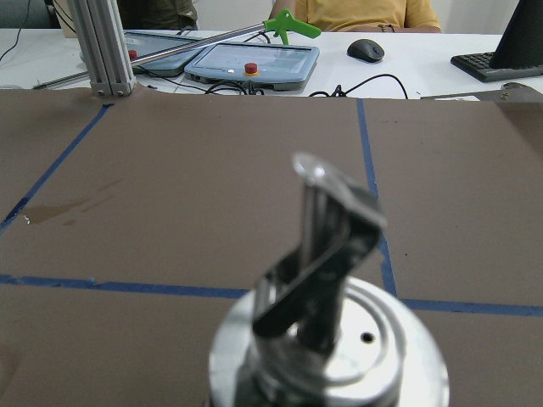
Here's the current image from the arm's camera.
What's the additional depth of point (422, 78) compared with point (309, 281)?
31.1 in
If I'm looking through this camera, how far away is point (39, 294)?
13.6 in
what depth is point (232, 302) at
13.3 in
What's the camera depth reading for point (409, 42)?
45.1 in
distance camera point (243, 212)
16.8 in
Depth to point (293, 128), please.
22.3 in
